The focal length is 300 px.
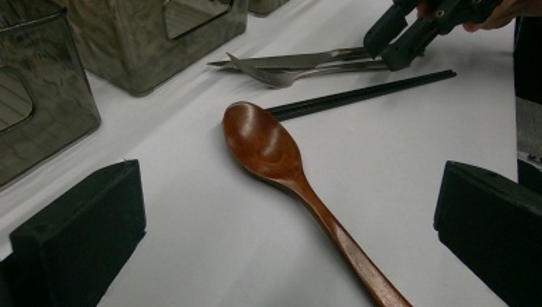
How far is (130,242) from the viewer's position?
79 mm

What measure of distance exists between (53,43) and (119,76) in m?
0.067

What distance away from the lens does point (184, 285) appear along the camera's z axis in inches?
5.44

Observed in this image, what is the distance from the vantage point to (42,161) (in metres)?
0.173

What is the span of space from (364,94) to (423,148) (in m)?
0.064

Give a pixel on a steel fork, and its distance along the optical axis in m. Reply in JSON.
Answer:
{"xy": [281, 78], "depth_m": 0.255}

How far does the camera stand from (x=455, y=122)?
0.804ft

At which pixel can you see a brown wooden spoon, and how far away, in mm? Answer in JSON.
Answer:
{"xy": [274, 151], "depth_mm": 188}

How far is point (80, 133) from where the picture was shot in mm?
186

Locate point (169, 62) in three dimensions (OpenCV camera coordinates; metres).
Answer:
(-0.079, -0.071, 0.230)

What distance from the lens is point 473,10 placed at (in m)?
0.212

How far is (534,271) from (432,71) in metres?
0.277

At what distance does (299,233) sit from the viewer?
0.163 metres

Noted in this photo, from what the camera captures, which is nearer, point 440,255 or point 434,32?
point 440,255

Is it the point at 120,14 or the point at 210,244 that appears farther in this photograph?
the point at 120,14

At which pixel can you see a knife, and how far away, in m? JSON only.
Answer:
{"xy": [295, 57], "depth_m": 0.277}

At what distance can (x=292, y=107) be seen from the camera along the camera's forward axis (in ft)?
0.754

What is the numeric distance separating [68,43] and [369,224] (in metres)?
0.194

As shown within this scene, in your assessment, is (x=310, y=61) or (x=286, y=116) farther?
(x=310, y=61)

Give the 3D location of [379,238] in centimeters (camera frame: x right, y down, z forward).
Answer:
(6.0, 4.7, 16.6)
